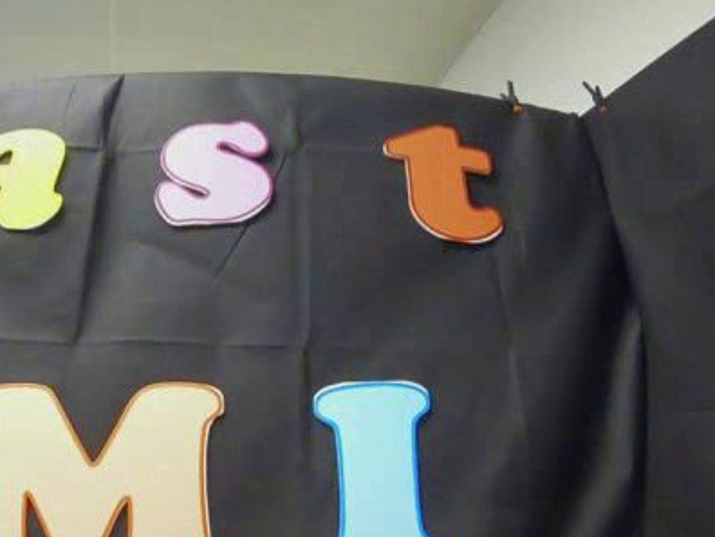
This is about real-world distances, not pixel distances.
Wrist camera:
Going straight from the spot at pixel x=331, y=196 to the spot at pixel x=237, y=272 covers 23.4 cm.
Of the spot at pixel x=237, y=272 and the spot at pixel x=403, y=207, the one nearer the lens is the spot at pixel x=237, y=272.
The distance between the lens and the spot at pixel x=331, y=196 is 98.5 cm.
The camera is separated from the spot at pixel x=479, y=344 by 88.7 cm.
